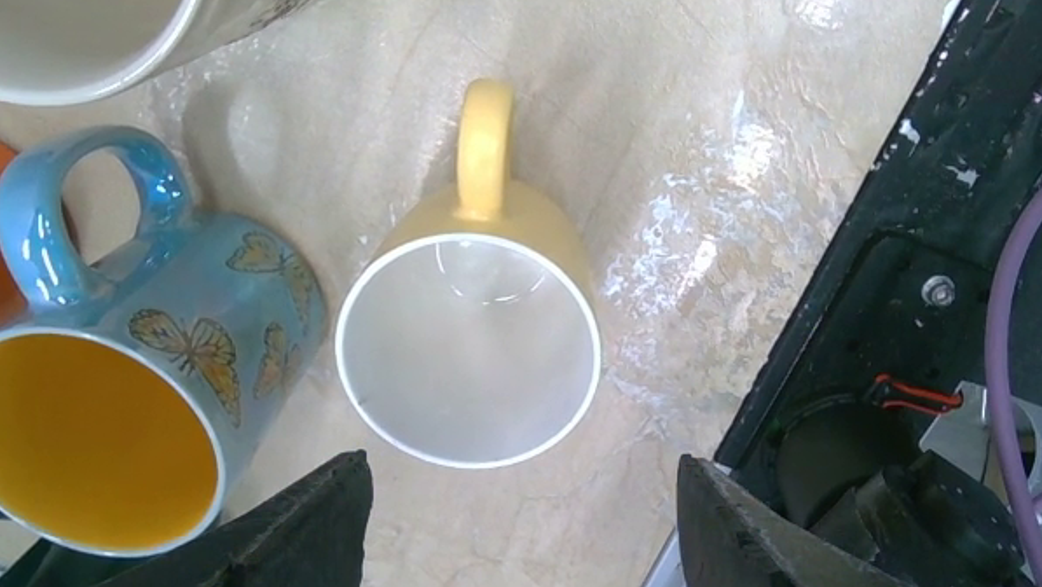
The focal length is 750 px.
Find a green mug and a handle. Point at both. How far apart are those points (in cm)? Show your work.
Green mug: at (54, 572), depth ~ 29.6 cm
Handle: at (487, 96), depth ~ 20.7 cm
Offset in the image plane ~ 24.2 cm
Depth offset = 29.6 - 20.7 = 8.9 cm
Total distance = sqrt(offset in the image plane**2 + depth offset**2) = sqrt(24.2**2 + 8.9**2) = 25.8 cm
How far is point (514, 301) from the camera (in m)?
0.33
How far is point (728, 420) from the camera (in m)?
0.36
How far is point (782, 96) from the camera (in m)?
0.29
